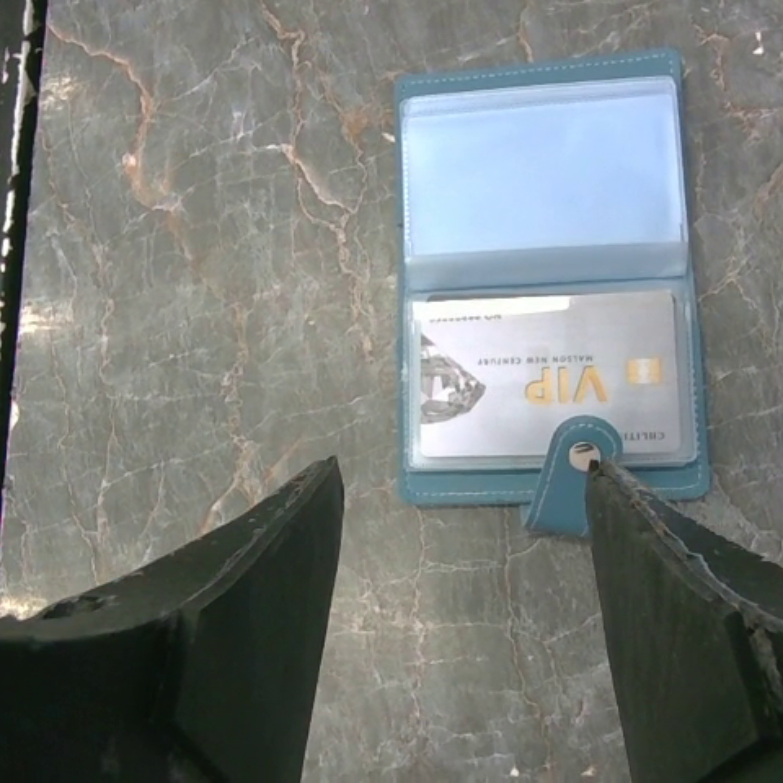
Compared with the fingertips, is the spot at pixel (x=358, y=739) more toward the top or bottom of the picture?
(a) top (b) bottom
(b)
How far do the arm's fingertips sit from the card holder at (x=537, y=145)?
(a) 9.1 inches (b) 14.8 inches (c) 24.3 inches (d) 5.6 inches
(d)
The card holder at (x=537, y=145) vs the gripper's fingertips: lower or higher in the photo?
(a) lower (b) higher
(b)
